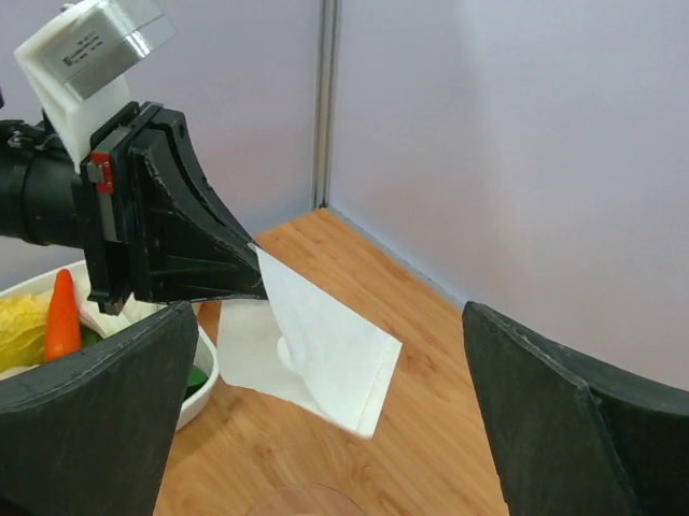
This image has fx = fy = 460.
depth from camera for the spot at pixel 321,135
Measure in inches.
39.4
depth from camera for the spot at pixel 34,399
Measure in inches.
2.8
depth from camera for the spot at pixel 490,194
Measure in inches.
29.4
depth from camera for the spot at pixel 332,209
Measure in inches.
42.2
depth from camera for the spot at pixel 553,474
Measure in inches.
3.5
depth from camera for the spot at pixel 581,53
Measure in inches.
22.6
